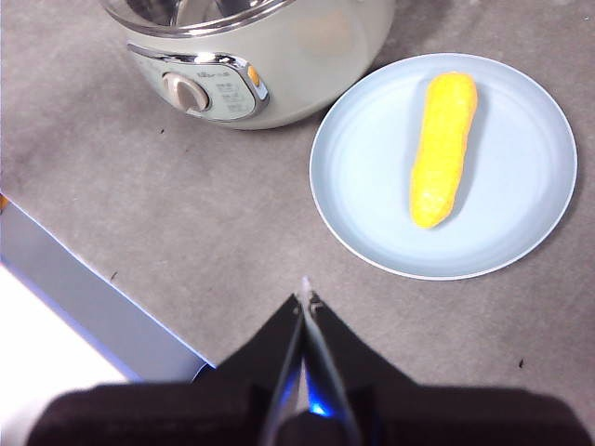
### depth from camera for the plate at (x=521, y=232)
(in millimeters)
310 mm

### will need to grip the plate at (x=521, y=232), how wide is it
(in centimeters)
19.9 cm

